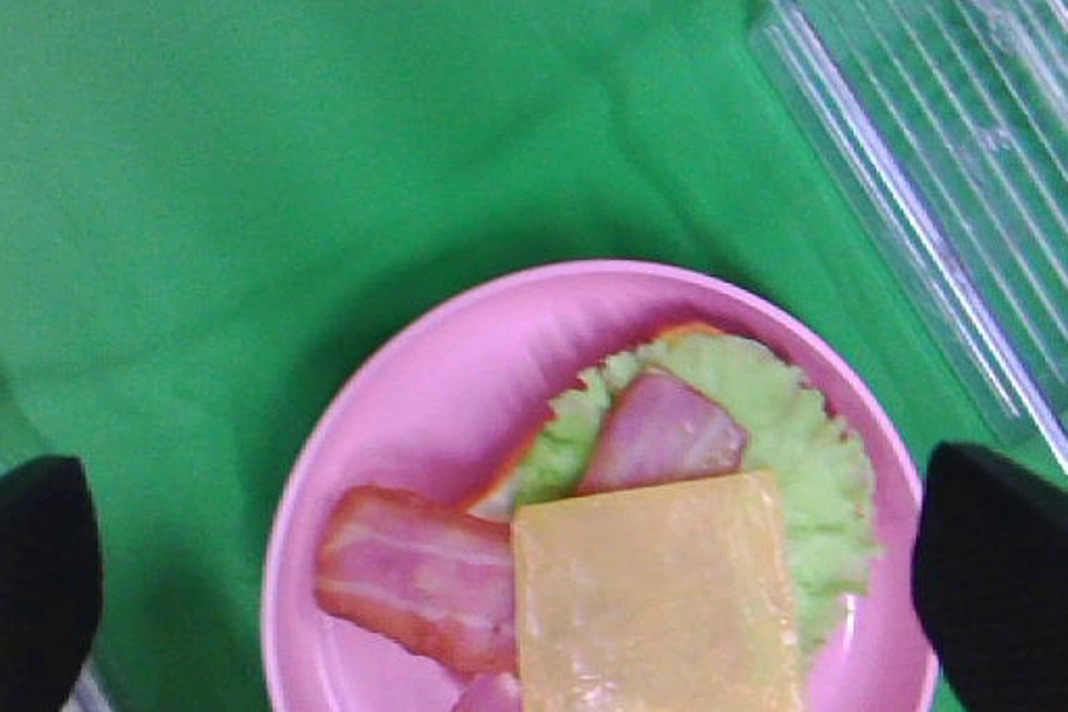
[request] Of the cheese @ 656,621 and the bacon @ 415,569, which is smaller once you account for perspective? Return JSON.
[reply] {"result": "bacon"}
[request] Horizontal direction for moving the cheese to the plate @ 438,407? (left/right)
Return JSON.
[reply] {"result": "left"}
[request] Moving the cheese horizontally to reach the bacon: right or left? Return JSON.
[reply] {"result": "left"}
